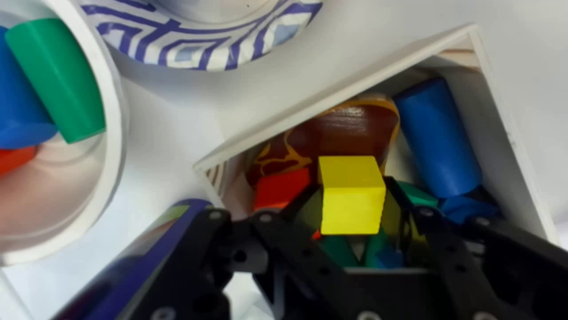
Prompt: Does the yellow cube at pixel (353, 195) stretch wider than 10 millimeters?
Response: Yes.

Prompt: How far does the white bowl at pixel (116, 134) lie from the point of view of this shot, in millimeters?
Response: 147 millimeters.

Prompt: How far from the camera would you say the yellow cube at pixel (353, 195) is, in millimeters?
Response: 151 millimeters.

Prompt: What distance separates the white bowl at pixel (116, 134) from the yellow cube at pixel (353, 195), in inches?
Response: 4.4 inches.

